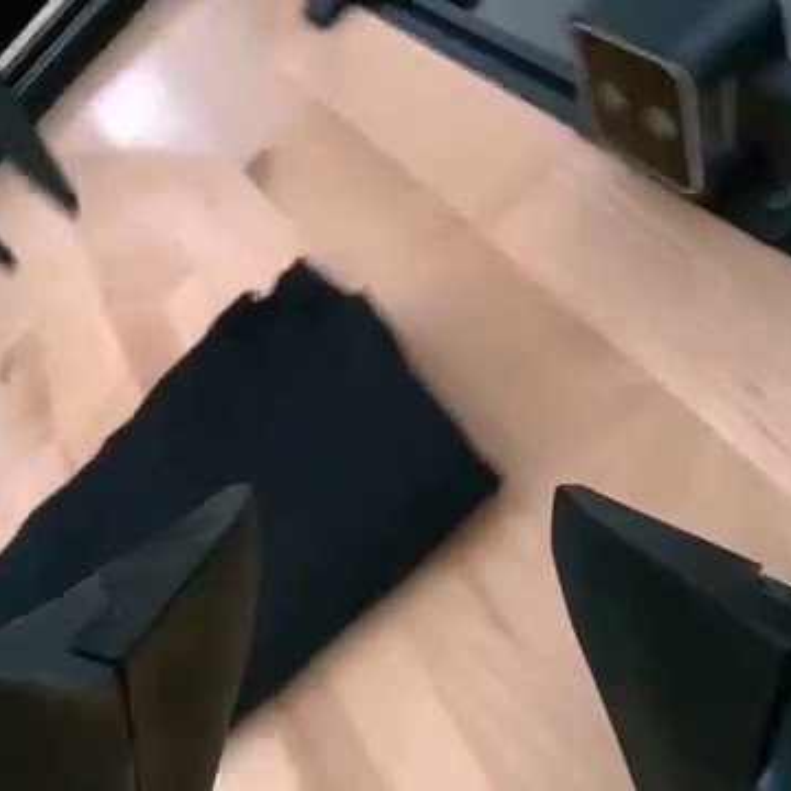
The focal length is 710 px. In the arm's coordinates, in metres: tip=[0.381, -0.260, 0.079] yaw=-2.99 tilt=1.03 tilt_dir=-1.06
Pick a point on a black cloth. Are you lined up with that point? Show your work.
Black cloth: at (293, 409)
Going straight down, the gripper lands at: (574, 648)
Gap right in the picture: about -0.082 m
Gap up in the picture: about 0.091 m
Picture right, in the arm's axes = (cos(yaw), sin(yaw)) = (cos(-2.99), sin(-2.99)) = (-0.989, -0.151)
Picture up, in the arm's axes = (-sin(yaw), cos(yaw)) = (0.151, -0.989)
Move = gap right * picture right + gap up * picture up = -0.082 * (-0.989, -0.151) + 0.091 * (0.151, -0.989) = (0.095, -0.078) m
New position = tip + move = (0.381, -0.260) + (0.095, -0.078) = (0.476, -0.338) m
Distance to move = sqrt(0.095^2 + (-0.078)^2) = 0.123 m
Lined up (within 0.02 m)? 0.123 >= 0.02, so no
